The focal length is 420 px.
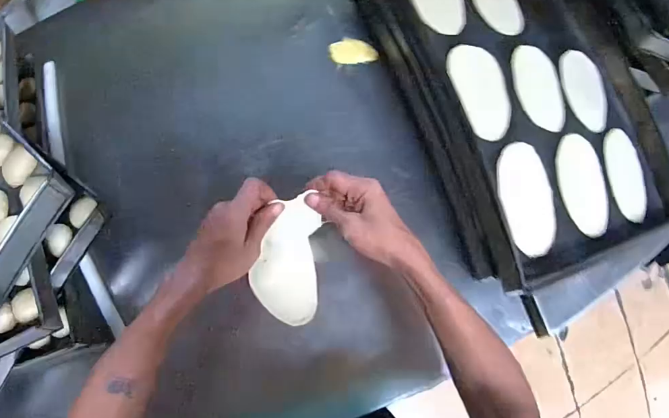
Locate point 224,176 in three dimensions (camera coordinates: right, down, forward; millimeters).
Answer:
(-168, -50, 621)

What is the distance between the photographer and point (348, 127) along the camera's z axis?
2.158 feet

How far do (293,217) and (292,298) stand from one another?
0.114 m

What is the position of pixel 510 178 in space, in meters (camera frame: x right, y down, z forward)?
(0.250, -0.045, 0.552)

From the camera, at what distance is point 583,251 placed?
54.7 centimetres

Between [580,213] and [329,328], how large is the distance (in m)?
0.412

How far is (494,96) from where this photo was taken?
22.79 inches

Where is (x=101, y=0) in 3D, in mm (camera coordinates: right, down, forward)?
(-550, -520, 801)

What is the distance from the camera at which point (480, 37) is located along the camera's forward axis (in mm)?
620

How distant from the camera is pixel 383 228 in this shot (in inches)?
16.61

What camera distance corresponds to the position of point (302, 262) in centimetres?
56.3

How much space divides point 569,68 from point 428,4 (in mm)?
277

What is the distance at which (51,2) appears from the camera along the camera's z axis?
1.107 meters

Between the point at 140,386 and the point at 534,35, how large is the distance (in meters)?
0.786

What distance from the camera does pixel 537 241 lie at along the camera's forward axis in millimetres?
532

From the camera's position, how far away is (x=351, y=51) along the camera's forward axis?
0.701m
